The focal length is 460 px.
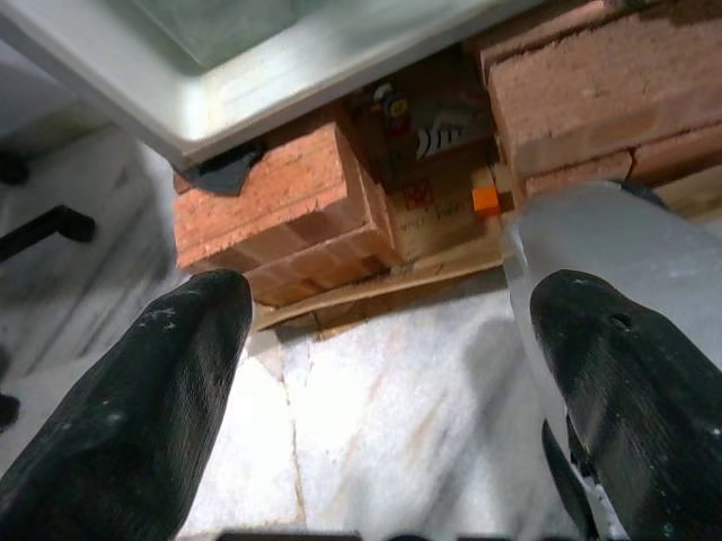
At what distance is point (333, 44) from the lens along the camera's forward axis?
1.358 ft

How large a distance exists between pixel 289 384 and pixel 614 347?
1.807ft

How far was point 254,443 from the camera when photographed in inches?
22.87

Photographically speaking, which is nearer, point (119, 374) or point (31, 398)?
point (119, 374)

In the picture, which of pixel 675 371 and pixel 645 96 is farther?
pixel 645 96

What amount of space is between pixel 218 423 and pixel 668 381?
2.86 inches

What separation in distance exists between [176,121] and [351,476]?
421 mm

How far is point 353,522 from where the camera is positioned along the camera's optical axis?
509mm

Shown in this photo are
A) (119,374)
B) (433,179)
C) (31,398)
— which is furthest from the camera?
(31,398)

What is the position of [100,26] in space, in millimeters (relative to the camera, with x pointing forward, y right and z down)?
(379, -216, -202)

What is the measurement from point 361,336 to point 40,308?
26.33 inches

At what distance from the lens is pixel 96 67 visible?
1.206 feet

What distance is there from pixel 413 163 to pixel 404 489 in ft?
1.340

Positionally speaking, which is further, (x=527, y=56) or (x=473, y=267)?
(x=473, y=267)

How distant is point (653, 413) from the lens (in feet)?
0.204

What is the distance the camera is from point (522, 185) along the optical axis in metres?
0.439

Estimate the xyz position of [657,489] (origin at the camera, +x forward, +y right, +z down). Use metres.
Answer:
(0.063, 0.040, 0.030)

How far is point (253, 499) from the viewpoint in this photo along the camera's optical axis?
55.9 cm

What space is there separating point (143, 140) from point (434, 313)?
35.7 cm

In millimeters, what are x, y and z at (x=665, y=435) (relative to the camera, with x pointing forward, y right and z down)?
(60, 40, 22)

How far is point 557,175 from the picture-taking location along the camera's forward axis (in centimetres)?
41.7

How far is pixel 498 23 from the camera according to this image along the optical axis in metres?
0.387

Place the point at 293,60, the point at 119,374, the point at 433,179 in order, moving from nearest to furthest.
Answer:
the point at 119,374 < the point at 293,60 < the point at 433,179
